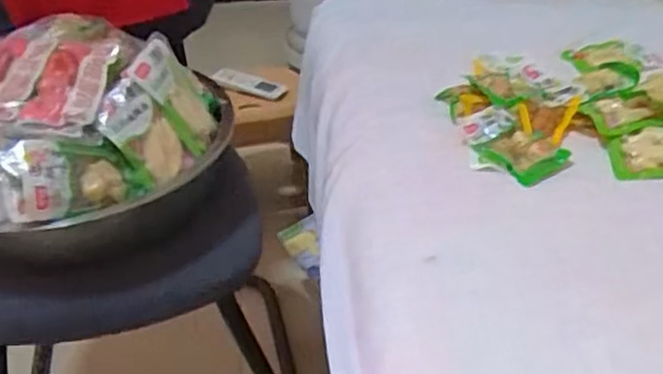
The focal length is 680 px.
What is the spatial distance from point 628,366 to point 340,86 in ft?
1.795

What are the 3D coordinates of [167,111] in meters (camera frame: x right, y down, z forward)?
(-0.176, -0.080, 0.755)

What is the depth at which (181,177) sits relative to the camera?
0.744 m

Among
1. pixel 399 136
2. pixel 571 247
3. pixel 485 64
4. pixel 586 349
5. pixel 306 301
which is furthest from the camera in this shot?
pixel 306 301

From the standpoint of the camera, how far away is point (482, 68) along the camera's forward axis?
2.932 ft

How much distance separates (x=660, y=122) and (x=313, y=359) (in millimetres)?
839

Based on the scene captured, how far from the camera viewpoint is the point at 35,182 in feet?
2.182

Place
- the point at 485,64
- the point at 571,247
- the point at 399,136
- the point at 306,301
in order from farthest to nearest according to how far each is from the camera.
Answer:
the point at 306,301
the point at 485,64
the point at 399,136
the point at 571,247

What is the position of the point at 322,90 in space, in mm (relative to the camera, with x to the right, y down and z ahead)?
(-11, -137, 996)

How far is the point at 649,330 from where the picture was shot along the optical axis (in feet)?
1.813

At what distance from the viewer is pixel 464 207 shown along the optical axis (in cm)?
68.9

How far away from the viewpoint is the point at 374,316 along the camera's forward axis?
1.910ft

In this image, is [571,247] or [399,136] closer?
[571,247]

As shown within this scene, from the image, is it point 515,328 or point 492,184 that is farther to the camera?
point 492,184

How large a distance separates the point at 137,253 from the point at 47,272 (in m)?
0.098

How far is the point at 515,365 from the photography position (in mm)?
527

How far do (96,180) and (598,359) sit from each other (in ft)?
1.678

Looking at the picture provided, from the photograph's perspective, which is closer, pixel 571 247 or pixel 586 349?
pixel 586 349

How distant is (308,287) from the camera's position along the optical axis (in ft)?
4.429

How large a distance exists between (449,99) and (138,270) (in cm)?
42.3

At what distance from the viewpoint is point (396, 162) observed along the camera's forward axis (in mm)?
751

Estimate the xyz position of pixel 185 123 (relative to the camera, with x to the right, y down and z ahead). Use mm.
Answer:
(-163, -69, 782)

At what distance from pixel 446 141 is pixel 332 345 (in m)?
0.313
